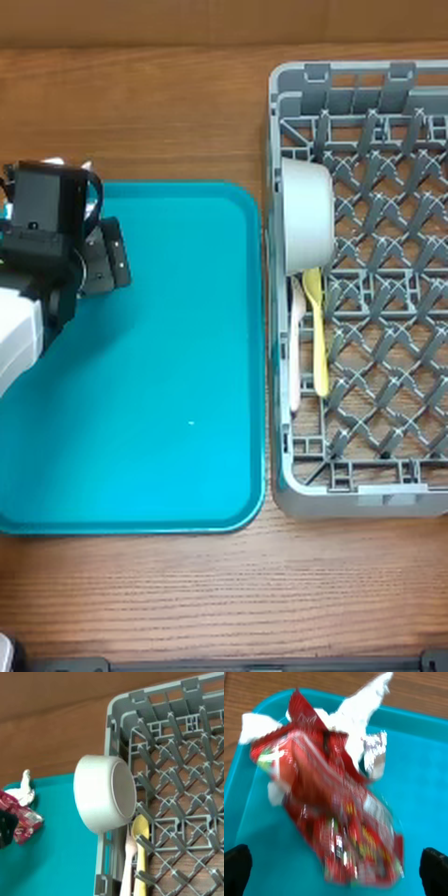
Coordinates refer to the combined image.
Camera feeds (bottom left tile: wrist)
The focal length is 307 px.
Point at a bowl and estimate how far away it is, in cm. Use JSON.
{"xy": [103, 794], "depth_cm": 40.0}
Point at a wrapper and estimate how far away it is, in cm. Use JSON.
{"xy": [25, 824], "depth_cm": 61.0}
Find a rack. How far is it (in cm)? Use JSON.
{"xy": [218, 879], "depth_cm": 40.5}
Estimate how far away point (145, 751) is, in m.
0.52
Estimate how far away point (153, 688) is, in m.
0.54
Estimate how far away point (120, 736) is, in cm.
57.7
